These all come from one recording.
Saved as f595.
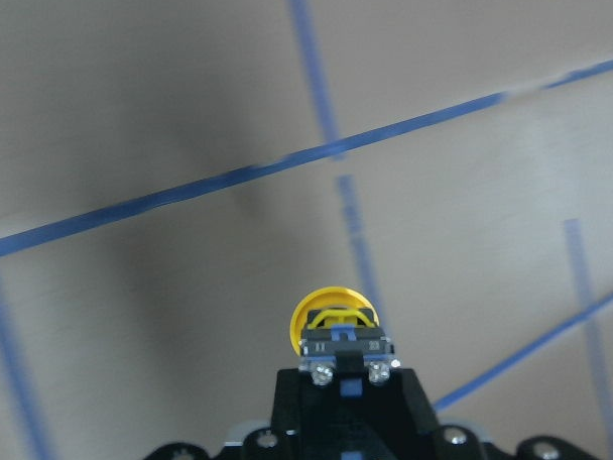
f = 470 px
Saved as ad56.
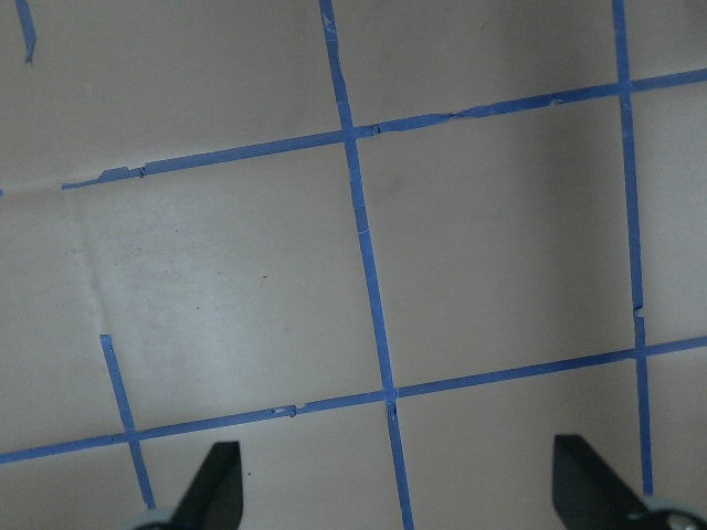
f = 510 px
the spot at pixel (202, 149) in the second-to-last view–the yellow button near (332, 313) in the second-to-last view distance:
176 millimeters
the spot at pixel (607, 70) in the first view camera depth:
498 millimeters
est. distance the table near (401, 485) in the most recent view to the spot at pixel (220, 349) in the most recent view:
220 millimeters
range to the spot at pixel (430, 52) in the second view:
426 millimeters
